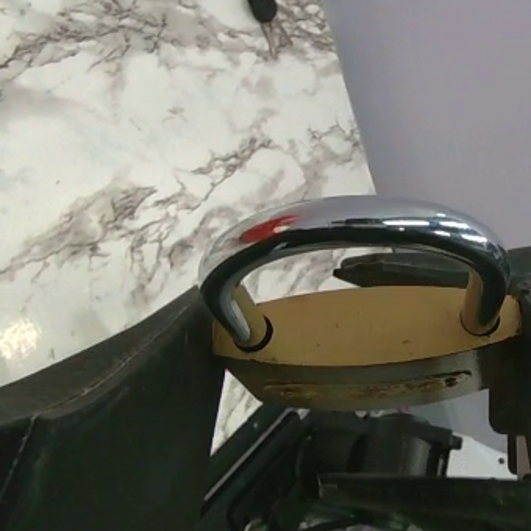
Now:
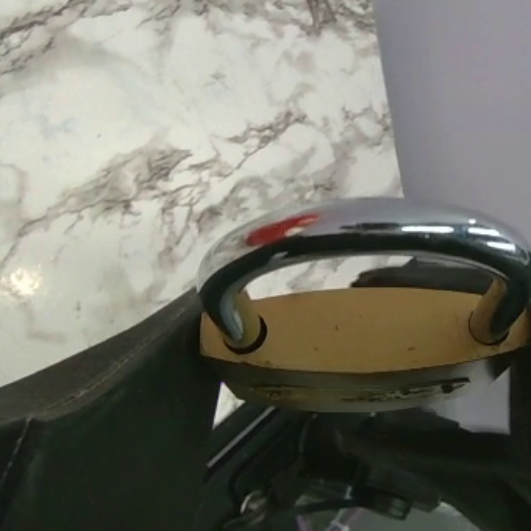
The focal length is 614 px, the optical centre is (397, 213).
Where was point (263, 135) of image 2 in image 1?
[228, 163]
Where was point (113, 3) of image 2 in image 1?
[60, 50]
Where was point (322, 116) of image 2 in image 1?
[288, 139]
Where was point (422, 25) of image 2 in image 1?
[381, 39]
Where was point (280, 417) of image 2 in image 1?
[275, 442]
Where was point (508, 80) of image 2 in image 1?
[470, 84]
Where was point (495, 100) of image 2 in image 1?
[460, 105]
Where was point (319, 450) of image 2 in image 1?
[316, 472]
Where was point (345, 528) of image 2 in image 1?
out of view
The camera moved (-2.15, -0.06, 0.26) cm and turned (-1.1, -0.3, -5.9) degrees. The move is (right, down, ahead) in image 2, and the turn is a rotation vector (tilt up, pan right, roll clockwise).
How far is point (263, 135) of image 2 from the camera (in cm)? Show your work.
Same point in image 1: (228, 163)
Lens distortion: small
Without the rotation = (228, 163) rotated by (1.1, 0.3, 5.9) degrees = (238, 134)
Shift in x = 238 − 263 = -25 px
Pixels from centre = 238 − 397 = -159 px
Depth = (focal length × move right − pixels from centre × move ahead) / shift = (614 × (-2.15) − (-159) × 0.26) / (-25) = (-1320.1 − (-41.34)) / (-25) = -1278.76 / (-25) = 51.2 cm
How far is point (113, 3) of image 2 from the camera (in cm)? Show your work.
Same point in image 1: (60, 50)
Lens distortion: small
Without the rotation = (60, 50) rotated by (1.1, 0.3, 5.9) degrees = (81, 4)
Shift in x = 81 − 113 = -32 px
Pixels from centre = 81 − 397 = -316 px
Depth = (focal length × move right − pixels from centre × move ahead) / shift = (614 × (-2.15) − (-316) × 0.26) / (-32) = (-1320.1 − (-82.16)) / (-32) = -1237.94 / (-32) = 38.7 cm
